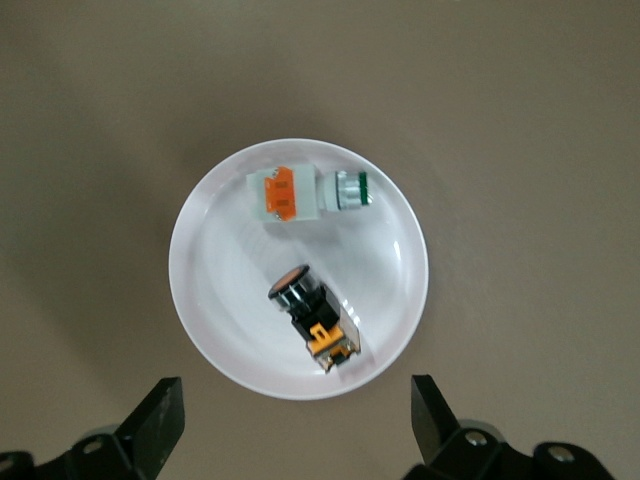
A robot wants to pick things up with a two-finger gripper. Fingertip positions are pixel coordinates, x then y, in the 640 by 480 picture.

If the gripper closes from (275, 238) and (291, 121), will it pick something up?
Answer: Yes

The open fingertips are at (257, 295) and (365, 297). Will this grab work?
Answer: Yes

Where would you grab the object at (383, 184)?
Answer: [[255, 307], [329, 238]]

